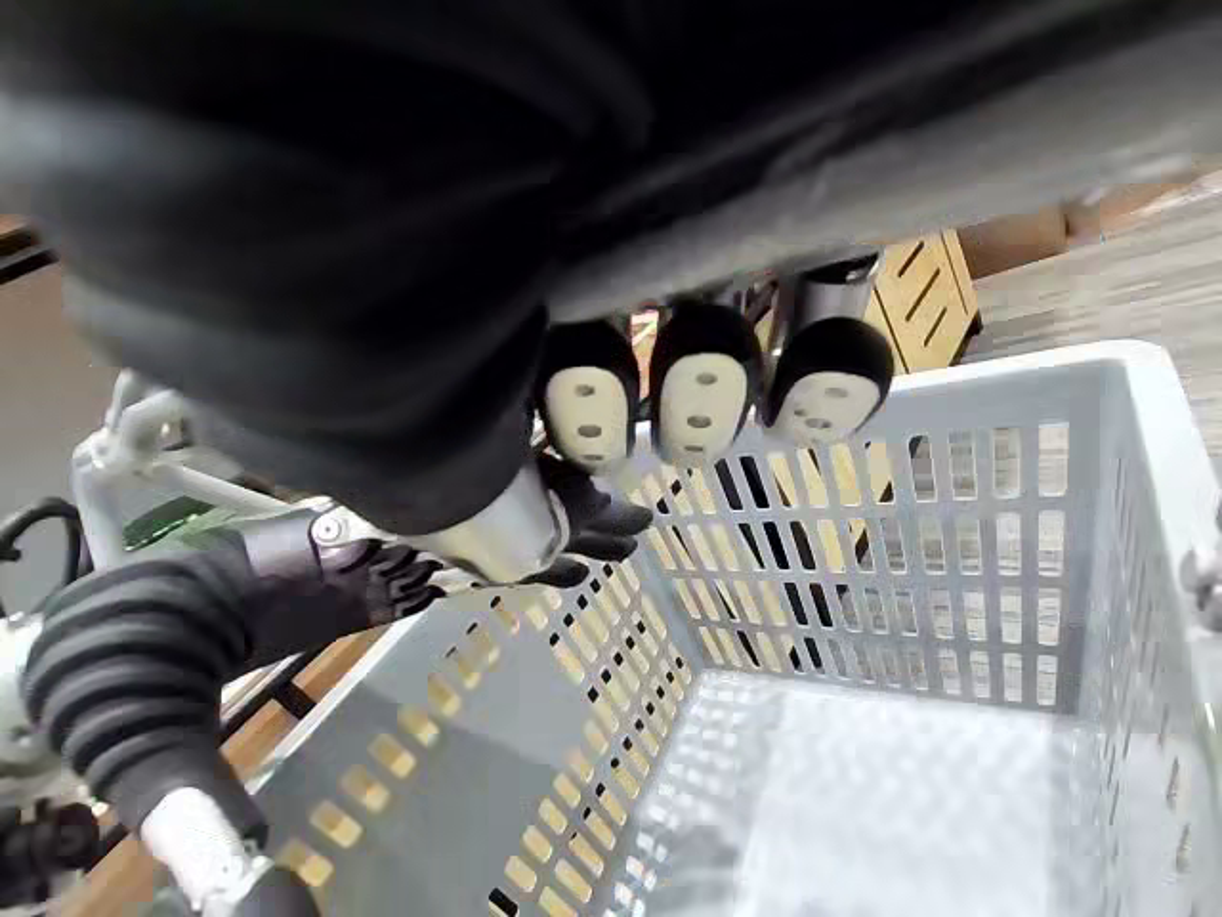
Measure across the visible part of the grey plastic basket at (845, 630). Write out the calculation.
Real span ~ 25.5 cm
Edge pixels: (392, 630), (1205, 630)
Apparent span = 1205 - 392 = 813 px
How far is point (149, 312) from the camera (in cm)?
5.3
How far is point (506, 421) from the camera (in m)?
0.075
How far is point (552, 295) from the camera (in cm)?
7.1
